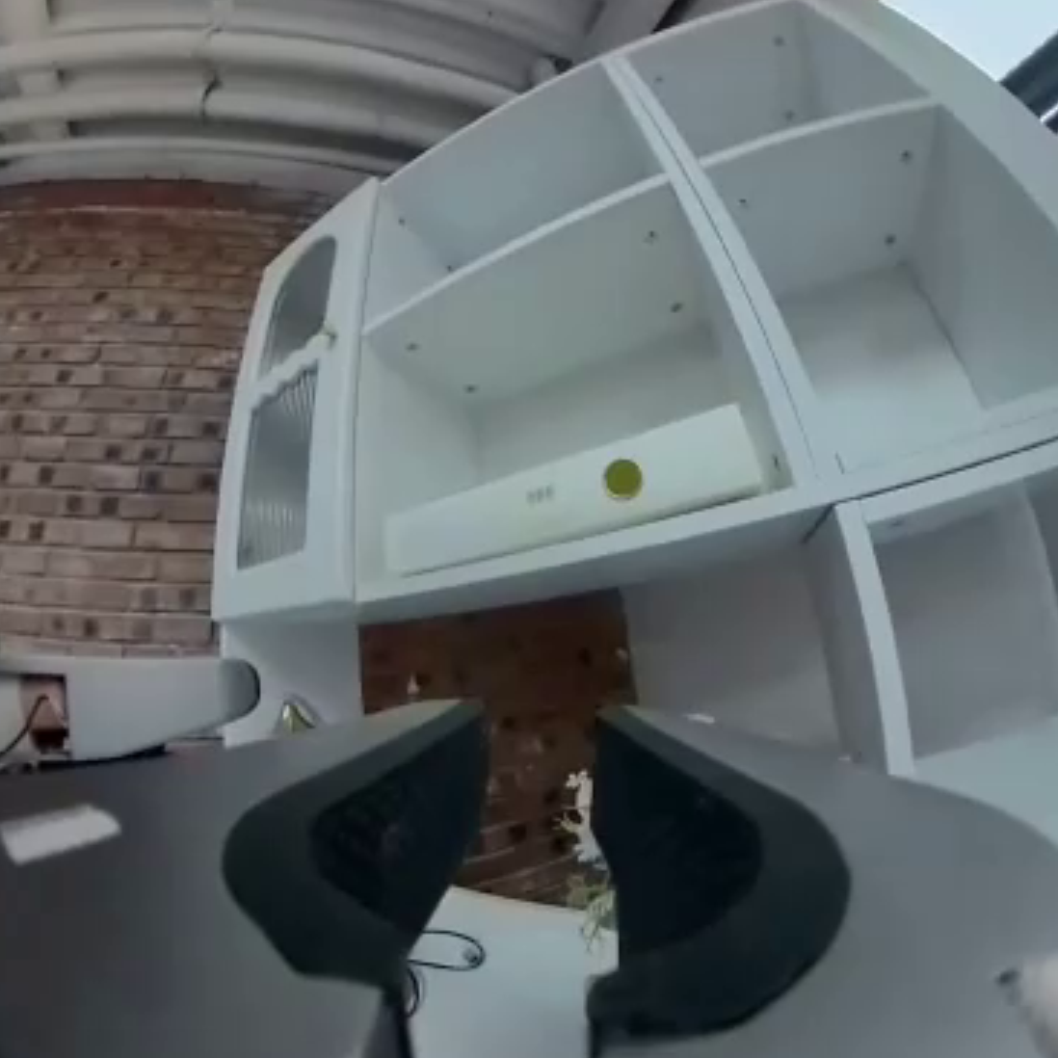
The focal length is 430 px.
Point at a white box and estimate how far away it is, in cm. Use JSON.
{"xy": [579, 487], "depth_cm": 30.2}
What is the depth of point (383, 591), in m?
0.382
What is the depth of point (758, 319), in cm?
27.7
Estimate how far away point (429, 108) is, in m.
0.928
